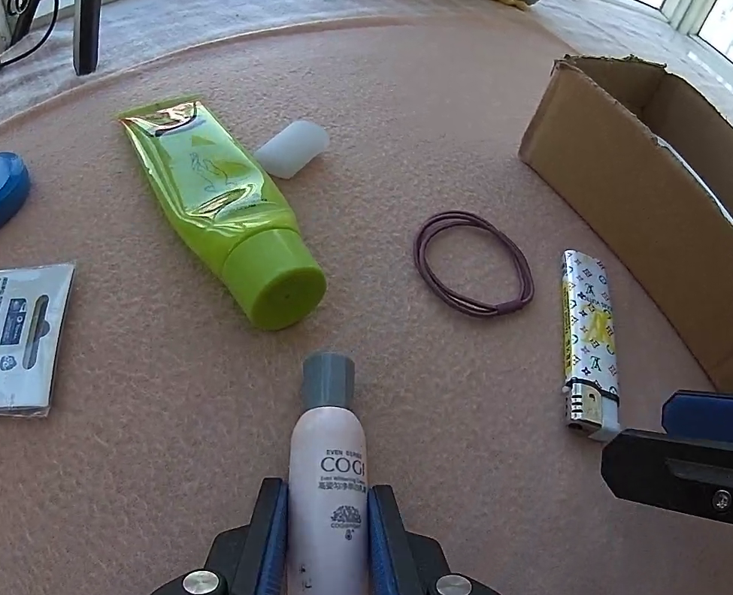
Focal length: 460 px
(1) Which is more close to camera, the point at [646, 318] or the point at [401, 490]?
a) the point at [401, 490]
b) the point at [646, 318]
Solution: a)
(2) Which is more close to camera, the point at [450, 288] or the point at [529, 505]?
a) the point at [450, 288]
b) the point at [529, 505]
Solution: b)
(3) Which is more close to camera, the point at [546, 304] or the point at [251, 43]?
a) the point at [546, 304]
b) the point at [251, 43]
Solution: a)
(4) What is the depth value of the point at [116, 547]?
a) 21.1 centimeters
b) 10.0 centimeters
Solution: b)
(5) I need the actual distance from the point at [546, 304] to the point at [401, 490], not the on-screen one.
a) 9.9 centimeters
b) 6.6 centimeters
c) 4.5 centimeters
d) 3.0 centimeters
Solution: a)
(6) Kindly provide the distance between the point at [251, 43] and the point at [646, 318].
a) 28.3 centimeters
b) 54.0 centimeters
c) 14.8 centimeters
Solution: a)
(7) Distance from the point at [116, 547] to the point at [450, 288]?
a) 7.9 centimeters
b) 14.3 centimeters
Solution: b)
